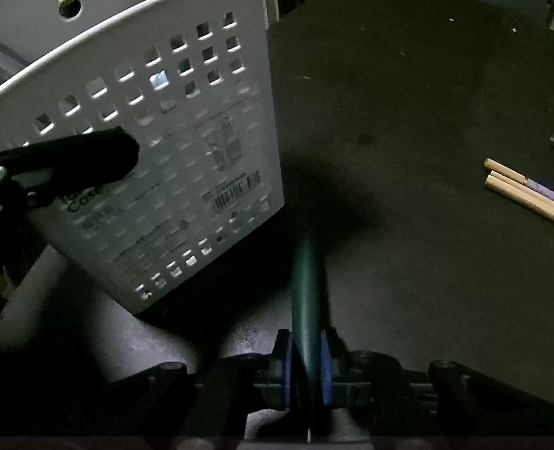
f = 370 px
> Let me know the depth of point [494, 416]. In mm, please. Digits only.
57
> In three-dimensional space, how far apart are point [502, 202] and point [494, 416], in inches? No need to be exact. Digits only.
8
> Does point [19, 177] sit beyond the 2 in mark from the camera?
Yes.
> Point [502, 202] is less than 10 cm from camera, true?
No.
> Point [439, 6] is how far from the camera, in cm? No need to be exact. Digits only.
38
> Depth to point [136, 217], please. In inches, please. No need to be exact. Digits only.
6
